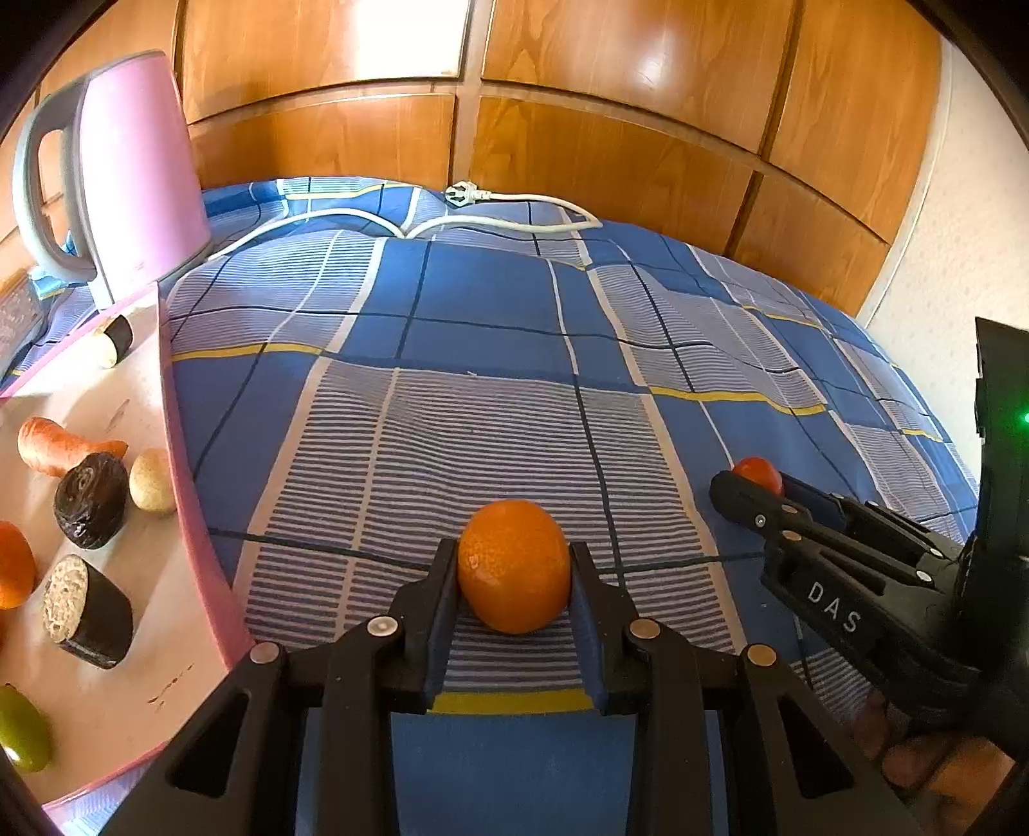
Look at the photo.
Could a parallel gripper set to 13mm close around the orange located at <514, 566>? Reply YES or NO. NO.
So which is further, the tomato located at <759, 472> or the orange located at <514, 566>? The tomato.
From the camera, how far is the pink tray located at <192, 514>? 9.7cm.
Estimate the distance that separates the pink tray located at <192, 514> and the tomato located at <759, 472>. 22.6cm.
